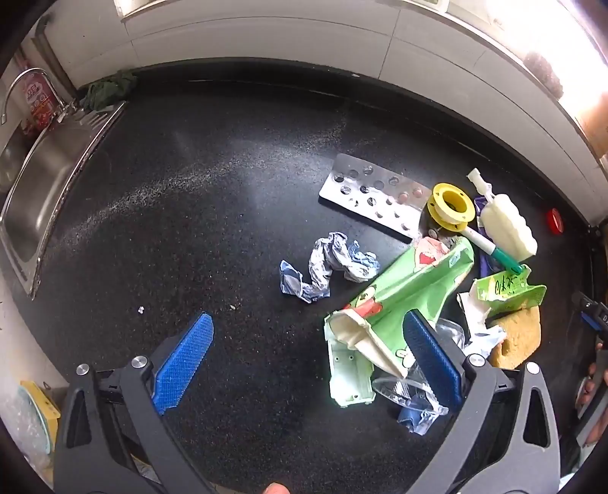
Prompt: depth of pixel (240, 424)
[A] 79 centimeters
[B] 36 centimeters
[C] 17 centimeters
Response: [C]

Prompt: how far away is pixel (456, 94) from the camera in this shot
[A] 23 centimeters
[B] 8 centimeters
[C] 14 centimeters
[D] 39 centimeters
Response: [A]

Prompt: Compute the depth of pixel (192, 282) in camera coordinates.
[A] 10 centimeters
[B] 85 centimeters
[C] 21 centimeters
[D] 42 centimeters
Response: [C]

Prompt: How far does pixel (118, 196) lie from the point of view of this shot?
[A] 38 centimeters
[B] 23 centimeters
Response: [B]

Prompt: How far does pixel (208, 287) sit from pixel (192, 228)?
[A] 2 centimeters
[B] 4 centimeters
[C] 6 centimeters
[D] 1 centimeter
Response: [C]

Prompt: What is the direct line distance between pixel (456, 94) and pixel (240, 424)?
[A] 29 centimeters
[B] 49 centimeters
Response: [B]

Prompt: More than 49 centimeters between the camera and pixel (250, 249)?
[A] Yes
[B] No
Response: [B]

